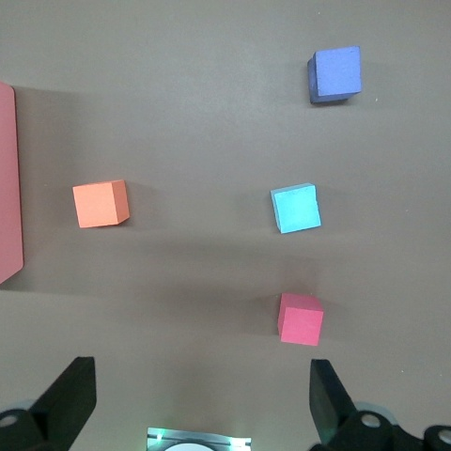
Input: The block at <294, 202> — depth, in cm? Return JSON.
Output: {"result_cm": 52.2}
Input: Any idea how wide the block at <294, 202> is, in cm? Return JSON.
Output: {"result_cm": 6.2}
